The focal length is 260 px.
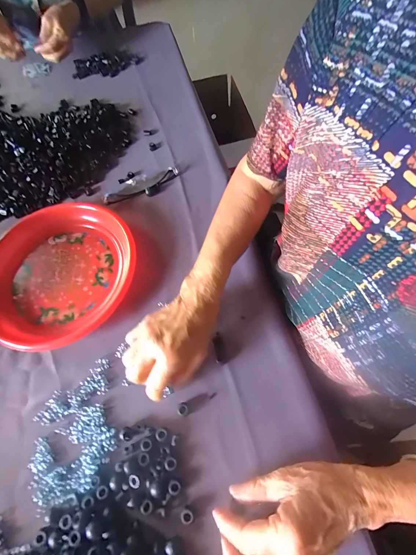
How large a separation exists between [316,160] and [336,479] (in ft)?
0.93

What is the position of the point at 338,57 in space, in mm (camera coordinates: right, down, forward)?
(90, -152, 181)

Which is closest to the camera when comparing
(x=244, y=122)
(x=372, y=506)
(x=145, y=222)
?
(x=372, y=506)

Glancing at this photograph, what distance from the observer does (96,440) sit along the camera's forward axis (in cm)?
29.6

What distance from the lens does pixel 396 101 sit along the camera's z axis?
0.16 metres

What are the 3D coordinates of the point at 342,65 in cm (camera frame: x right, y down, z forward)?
(9.4, -14.8, 18.3)

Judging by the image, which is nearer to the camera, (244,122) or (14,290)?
(14,290)

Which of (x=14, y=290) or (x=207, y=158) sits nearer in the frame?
(x=14, y=290)

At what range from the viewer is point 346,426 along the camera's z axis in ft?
1.90

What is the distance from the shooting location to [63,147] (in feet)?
1.53

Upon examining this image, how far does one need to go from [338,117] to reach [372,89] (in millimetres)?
27

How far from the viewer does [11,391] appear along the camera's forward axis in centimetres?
33.0

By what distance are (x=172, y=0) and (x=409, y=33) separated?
2.53m

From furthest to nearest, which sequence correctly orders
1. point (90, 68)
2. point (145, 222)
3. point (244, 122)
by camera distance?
point (244, 122)
point (90, 68)
point (145, 222)

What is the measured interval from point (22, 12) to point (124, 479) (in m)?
0.99

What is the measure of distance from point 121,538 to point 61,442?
0.381ft

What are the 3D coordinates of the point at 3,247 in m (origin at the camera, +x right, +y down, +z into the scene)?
(-0.316, -0.046, 0.406)

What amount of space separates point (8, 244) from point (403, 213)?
49.6 cm

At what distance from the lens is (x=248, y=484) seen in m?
0.26

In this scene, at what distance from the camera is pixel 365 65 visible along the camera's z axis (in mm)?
174

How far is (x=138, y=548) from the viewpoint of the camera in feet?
0.82

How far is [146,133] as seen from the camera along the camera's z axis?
522mm
